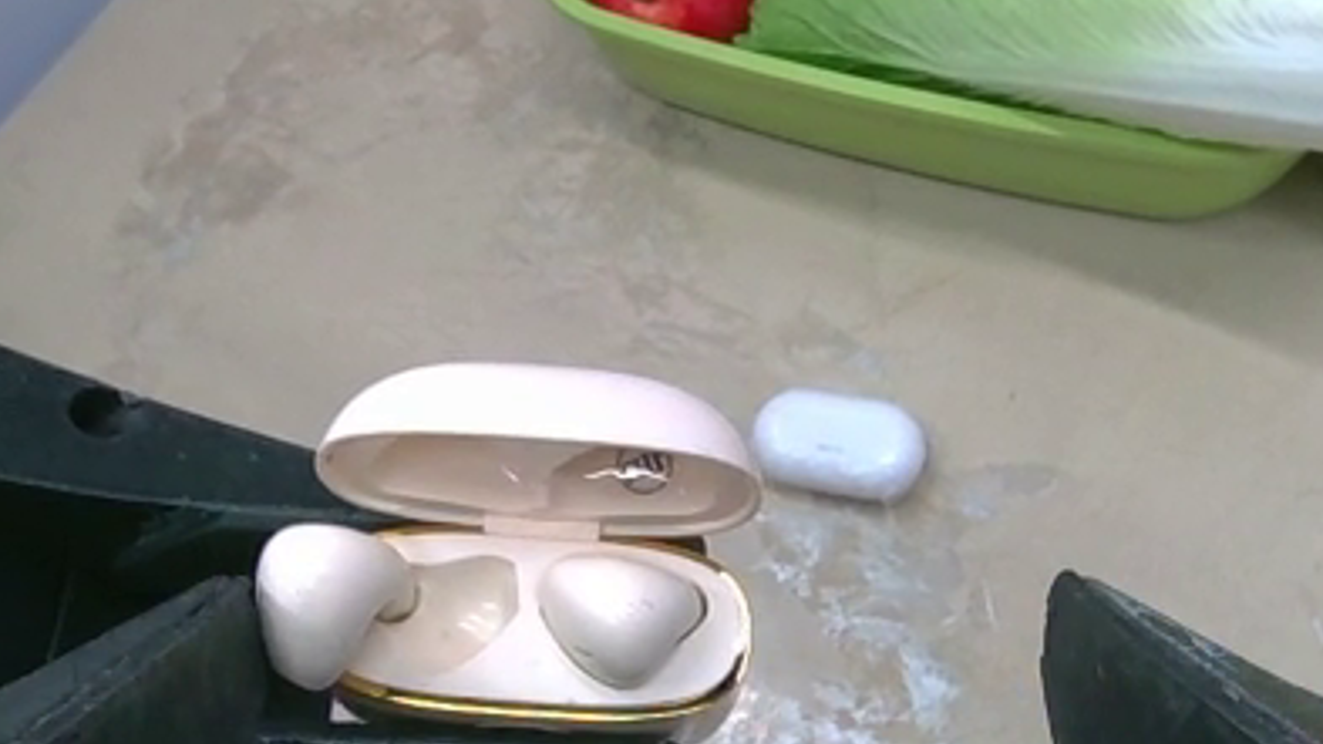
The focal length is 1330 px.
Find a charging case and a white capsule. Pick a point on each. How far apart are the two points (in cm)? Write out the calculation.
Charging case: at (516, 469), depth ≈ 15.7 cm
White capsule: at (853, 446), depth ≈ 50.4 cm
Difference across the image ≈ 8.9 cm
Depth difference = 50.4 − 15.7 = 34.7 cm
Total distance = √(difference across the image² + depth difference²) = √(8.9² + 34.7²) = 35.8 cm
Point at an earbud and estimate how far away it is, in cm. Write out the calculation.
Position in the image: (621, 614)
Opposite edges: (559, 561), (669, 654)
Span in the image = √((669 − 559)² + (654 − 561)²) = 144 px
Real span ≈ 1.7 cm
Distance = focal length × real span / span in the image = 1330 × 1.7 / 144 = 15.7 cm
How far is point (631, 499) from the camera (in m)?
0.161
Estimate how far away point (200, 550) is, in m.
0.175
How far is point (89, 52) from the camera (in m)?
0.719
